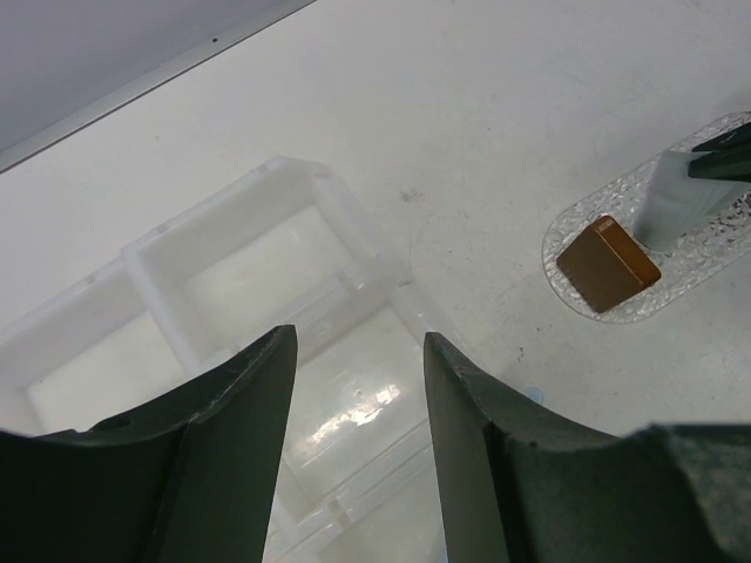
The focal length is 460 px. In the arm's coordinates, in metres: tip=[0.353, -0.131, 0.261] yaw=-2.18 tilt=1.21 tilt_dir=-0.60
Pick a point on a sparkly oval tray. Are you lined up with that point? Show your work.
Sparkly oval tray: at (712, 245)
Where the gripper would land, going straight down: (380, 403)
Offset right in the picture ≈ 0.296 m
Offset up in the picture ≈ 0.136 m
Picture right, in the arm's axes = (cos(yaw), sin(yaw)) = (cos(-2.18), sin(-2.18)) = (-0.572, -0.820)
Picture up, in the arm's axes = (-sin(yaw), cos(yaw)) = (0.820, -0.572)
Move = offset right × picture right + offset up × picture up = 0.296 × (-0.572, -0.820) + 0.136 × (0.820, -0.572) = (-0.058, -0.321) m
Target = tip + move = (0.353, -0.131) + (-0.058, -0.321) = (0.295, -0.452) m
Length of the move = √((-0.058)² + (-0.321)²) = 0.326 m
Lined up (within 0.02 m)? 0.326 ≥ 0.02, so no
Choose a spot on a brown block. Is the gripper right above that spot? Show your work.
Brown block: at (603, 263)
Where the gripper would land, going straight down: (380, 403)
Offset right in the picture ≈ 0.167 m
Offset up in the picture ≈ 0.096 m
Picture right, in the arm's axes = (cos(yaw), sin(yaw)) = (cos(-2.18), sin(-2.18)) = (-0.572, -0.820)
Picture up, in the arm's axes = (-sin(yaw), cos(yaw)) = (0.820, -0.572)
Move = offset right × picture right + offset up × picture up = 0.167 × (-0.572, -0.820) + 0.096 × (0.820, -0.572) = (-0.017, -0.192) m
Target = tip + move = (0.353, -0.131) + (-0.017, -0.192) = (0.336, -0.323) m
Length of the move = √((-0.017)² + (-0.192)²) = 0.193 m
Lined up (within 0.02 m)? 0.193 ≥ 0.02, so no
